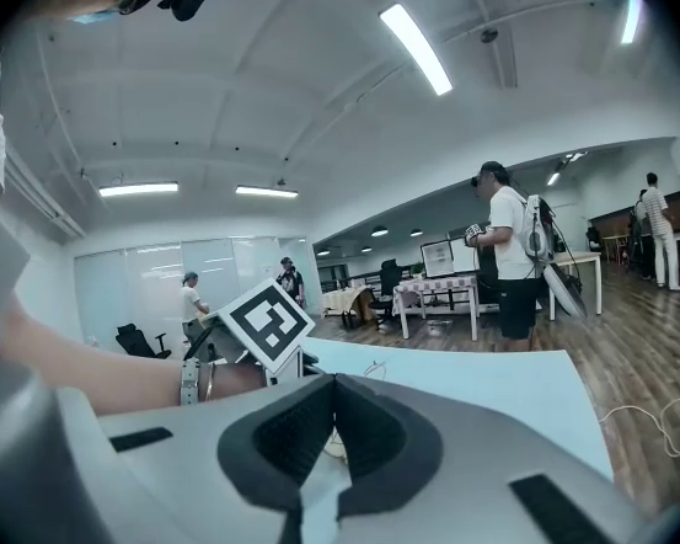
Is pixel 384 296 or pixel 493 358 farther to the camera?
pixel 384 296

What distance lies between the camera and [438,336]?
7.189 feet

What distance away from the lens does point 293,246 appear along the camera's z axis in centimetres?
484.6

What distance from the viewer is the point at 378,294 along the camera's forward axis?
3778 mm

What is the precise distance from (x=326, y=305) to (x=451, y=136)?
3.75m

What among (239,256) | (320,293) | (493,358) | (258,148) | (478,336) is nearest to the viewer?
(493,358)

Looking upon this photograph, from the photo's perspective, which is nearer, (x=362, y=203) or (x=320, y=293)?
(x=362, y=203)

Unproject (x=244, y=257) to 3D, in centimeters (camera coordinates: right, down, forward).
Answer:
(-215.4, -34.0, 389.5)

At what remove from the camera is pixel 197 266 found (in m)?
3.20

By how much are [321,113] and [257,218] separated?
2.69 m

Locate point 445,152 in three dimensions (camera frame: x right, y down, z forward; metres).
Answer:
(1.760, -2.021, 2.614)

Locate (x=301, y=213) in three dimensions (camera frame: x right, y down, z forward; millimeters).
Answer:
(-1075, -1673, 5135)

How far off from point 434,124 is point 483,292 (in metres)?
2.86

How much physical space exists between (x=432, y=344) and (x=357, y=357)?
187.0cm

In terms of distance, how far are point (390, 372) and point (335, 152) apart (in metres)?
4.36

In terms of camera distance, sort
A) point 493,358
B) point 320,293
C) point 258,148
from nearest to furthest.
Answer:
point 493,358
point 258,148
point 320,293

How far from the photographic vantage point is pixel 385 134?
3.21 metres

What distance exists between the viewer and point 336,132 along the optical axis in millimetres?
3133

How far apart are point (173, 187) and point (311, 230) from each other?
3.52 metres

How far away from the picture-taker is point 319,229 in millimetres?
4976

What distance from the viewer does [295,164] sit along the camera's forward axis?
377.0 centimetres

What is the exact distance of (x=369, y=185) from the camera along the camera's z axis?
146.72 inches

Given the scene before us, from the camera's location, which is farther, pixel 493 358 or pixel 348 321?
pixel 348 321
